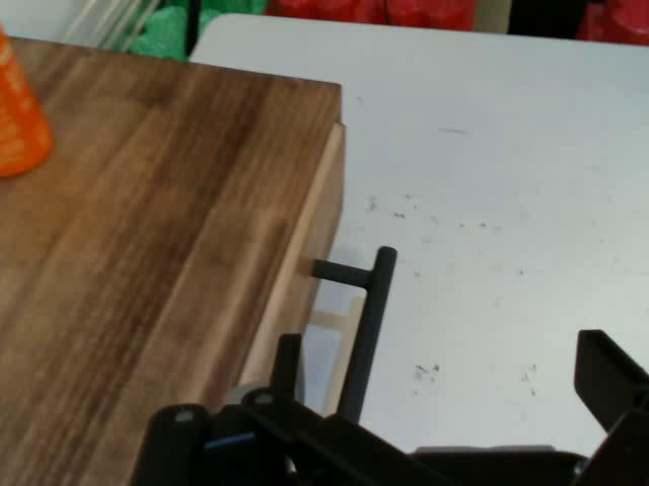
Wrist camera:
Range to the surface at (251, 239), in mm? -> 353 mm
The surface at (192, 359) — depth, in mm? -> 309 mm
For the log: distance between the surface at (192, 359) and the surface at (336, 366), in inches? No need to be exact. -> 6 in
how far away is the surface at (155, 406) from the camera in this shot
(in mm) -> 295 mm
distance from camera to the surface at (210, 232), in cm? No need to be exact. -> 36 cm
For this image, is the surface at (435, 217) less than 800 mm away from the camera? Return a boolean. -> true
